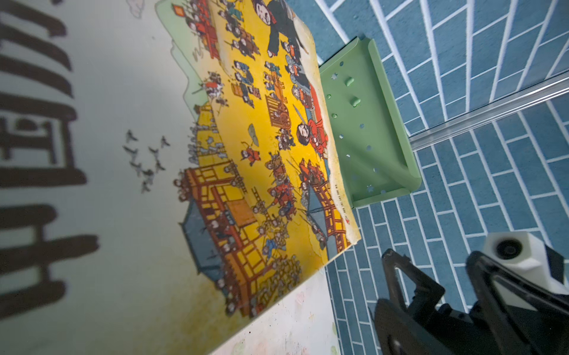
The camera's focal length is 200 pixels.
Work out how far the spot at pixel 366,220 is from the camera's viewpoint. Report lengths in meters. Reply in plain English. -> Seen from the camera, the spot at pixel 366,220 lies at a depth of 0.671 meters.
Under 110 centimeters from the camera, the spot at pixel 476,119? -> Yep
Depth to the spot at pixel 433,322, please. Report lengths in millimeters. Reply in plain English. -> The range from the camera to the spot at pixel 433,322 is 182 millimeters.
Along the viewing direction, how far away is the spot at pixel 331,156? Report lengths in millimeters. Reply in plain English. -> The depth of the spot at pixel 331,156 is 181 millimeters.
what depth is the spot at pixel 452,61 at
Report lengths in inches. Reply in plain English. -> Along the camera's viewing axis, the spot at pixel 452,61 is 12.9 inches out.
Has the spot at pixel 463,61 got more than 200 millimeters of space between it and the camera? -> Yep
